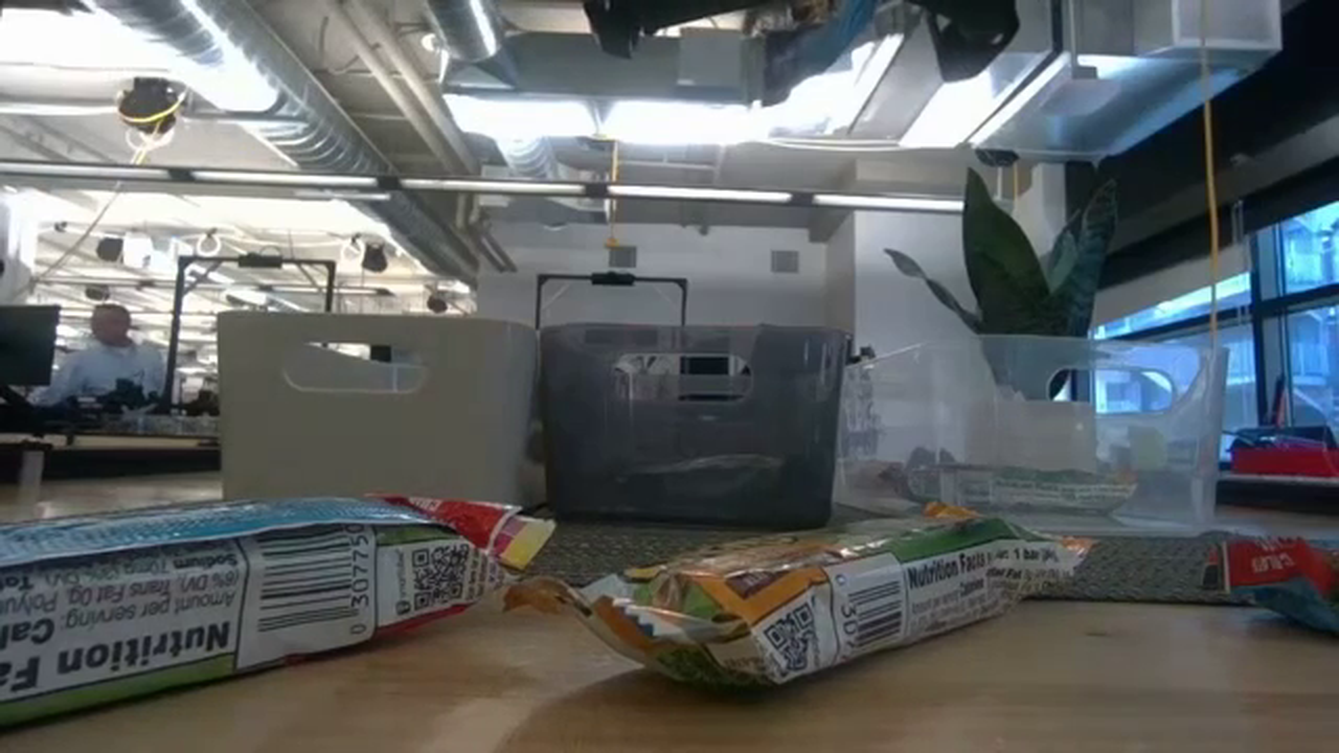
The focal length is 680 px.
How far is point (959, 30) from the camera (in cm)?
31.2
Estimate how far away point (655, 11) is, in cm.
24.0
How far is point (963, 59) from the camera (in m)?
0.296
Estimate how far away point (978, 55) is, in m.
0.294
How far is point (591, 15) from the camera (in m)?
0.274
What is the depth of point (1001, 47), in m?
0.291
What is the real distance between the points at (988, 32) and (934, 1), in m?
0.041
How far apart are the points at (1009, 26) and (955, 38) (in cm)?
3.6
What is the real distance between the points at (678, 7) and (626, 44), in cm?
5.0
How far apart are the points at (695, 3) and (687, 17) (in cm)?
1.1
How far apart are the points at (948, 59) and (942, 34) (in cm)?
1.4
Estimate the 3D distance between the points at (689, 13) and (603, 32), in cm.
4.6
